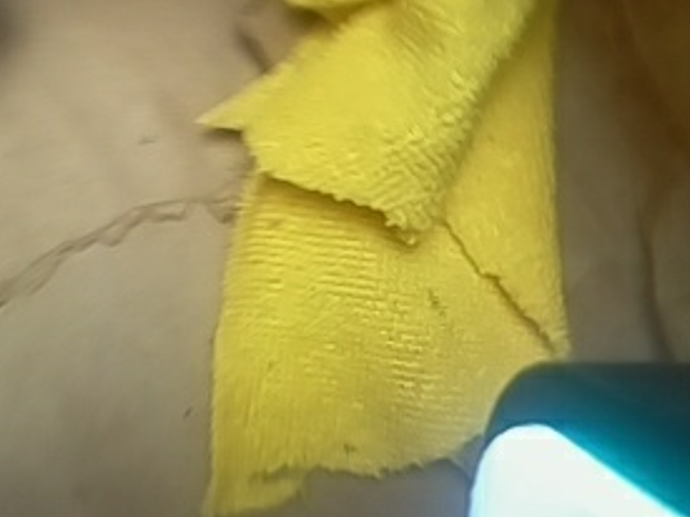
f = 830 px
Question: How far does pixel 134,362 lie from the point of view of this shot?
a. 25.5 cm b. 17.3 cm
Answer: b

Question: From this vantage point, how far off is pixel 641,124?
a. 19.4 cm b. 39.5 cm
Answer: a

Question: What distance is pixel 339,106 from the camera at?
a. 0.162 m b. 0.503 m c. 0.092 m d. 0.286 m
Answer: a

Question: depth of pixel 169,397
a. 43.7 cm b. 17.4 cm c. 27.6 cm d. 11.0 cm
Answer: b

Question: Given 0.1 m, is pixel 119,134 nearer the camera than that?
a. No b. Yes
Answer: a

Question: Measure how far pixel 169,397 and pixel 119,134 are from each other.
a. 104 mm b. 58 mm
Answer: b

